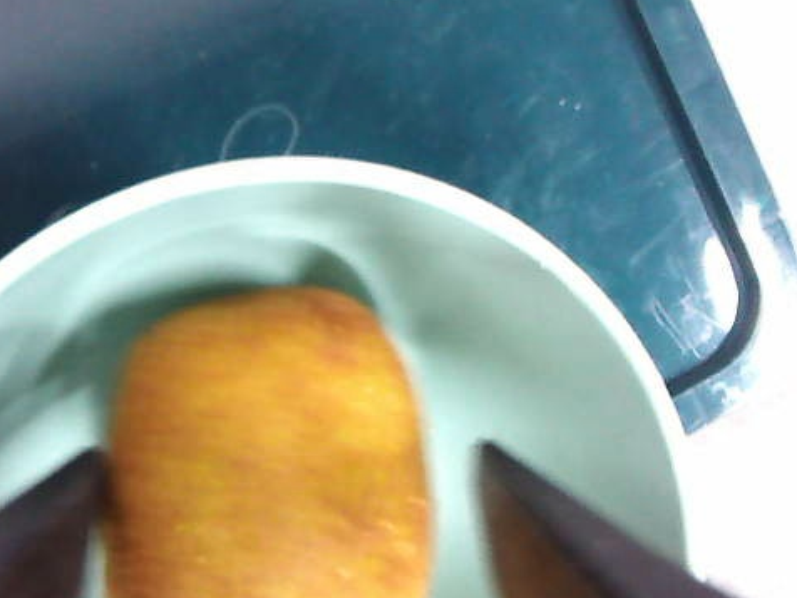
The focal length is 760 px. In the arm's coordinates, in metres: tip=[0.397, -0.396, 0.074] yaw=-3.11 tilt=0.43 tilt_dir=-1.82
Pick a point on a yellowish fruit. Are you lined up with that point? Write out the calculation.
Yellowish fruit: pixel (270, 484)
Where the gripper would land: (297, 464)
Gap right in the image ≈ -0.005 m
Gap up in the image ≈ -0.002 m
Image right, in the arm's axes = (cos(yaw), sin(yaw)) = (cos(-3.11), sin(-3.11)) = (-1.000, -0.032)
Image up, in the arm's axes = (-sin(yaw), cos(yaw)) = (0.032, -1.000)
Move = gap right · image right + gap up · image up = -0.005 · (-1.000, -0.032) + (-0.002) · (0.032, -1.000) = (0.005, 0.002) m
New position = tip + move = (0.397, -0.396) + (0.005, 0.002) = (0.402, -0.394) m
Distance to move = √(0.005² + 0.002²) = 0.005 m
Lined up (within 0.02 m)? 0.005 < 0.02, so yes
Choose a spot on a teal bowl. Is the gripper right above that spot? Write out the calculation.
Teal bowl: pixel (580, 382)
Where the gripper would land: (297, 464)
Gap right in the image ≈ 0.047 m
Gap up in the image ≈ 0.014 m
Image right, in the arm's axes = (cos(yaw), sin(yaw)) = (cos(-3.11), sin(-3.11)) = (-1.000, -0.032)
Image up, in the arm's axes = (-sin(yaw), cos(yaw)) = (0.032, -1.000)
Move = gap right · image right + gap up · image up = 0.047 · (-1.000, -0.032) + 0.014 · (0.032, -1.000) = (-0.047, -0.016) m
New position = tip + move = (0.397, -0.396) + (-0.047, -0.016) = (0.350, -0.412) m
Distance to move = √((-0.047)² + (-0.016)²) = 0.050 m
Lined up (within 0.02 m)? 0.050 ≥ 0.02, so no
